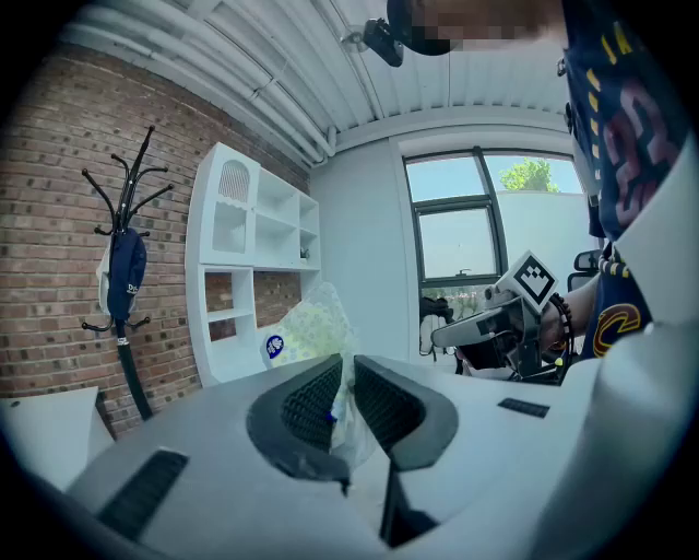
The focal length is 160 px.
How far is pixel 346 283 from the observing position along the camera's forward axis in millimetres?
1733

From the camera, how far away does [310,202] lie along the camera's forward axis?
1.473 metres

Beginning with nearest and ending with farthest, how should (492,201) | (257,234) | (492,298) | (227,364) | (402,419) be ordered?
1. (402,419)
2. (492,298)
3. (227,364)
4. (257,234)
5. (492,201)

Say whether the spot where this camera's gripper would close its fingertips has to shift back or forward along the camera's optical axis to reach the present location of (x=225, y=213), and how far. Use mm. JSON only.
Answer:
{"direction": "forward", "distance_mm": 597}

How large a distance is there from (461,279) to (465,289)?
116mm

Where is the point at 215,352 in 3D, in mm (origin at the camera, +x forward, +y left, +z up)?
(733, 762, -433)

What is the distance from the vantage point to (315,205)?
153.1 cm

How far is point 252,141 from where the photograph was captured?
1152 millimetres

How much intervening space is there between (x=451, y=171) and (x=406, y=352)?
2133mm

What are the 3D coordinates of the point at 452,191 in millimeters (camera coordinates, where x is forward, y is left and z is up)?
(1599, -1184, 976)

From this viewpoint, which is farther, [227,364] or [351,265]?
[351,265]

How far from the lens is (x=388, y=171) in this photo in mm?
1612

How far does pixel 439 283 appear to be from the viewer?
5.292ft

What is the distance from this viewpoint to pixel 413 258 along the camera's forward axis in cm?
151.3

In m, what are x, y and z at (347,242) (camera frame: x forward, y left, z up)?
(1.748, 0.023, 0.369)

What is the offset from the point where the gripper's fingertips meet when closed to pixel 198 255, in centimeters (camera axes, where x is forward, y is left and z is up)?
(48.2, 70.0, 15.0)

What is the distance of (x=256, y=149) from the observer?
1.200 meters

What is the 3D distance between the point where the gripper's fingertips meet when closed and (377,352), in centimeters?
168.5

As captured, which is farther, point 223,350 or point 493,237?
point 493,237

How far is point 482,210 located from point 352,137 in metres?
1.756

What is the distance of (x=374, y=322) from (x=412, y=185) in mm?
1634

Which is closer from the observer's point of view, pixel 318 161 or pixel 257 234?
pixel 257 234

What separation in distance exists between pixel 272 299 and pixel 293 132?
1.587 meters

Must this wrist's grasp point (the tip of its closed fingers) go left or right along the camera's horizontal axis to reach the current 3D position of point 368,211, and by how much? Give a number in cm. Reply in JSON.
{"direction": "right", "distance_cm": 19.0}

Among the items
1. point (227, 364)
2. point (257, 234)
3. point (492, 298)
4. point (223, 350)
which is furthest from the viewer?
point (257, 234)

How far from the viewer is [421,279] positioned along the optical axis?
1656 millimetres

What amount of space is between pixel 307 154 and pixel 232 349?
2043mm
